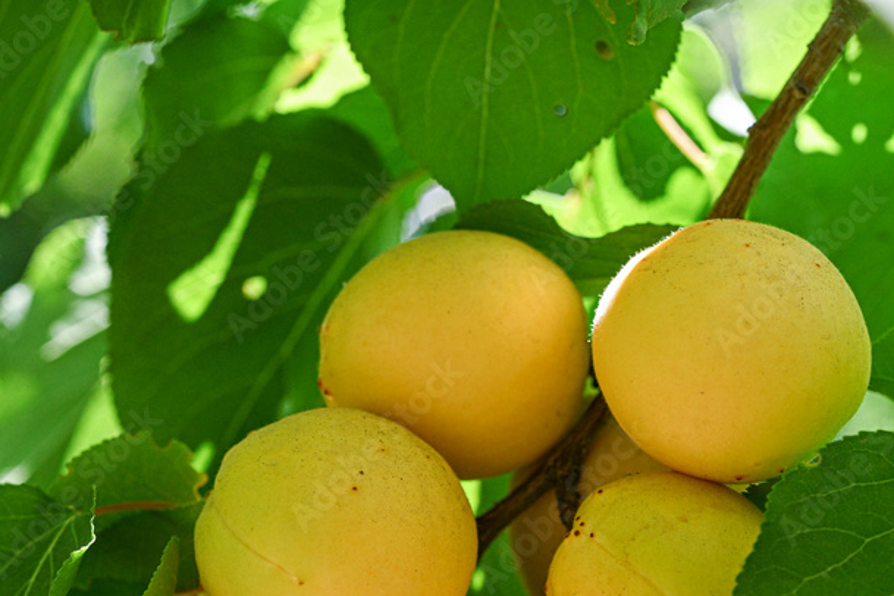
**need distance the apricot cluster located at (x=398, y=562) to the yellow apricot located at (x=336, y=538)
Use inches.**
0.4

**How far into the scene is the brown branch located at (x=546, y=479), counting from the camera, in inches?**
12.8

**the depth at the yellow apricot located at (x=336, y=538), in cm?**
29.2

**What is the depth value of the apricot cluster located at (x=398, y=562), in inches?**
11.6

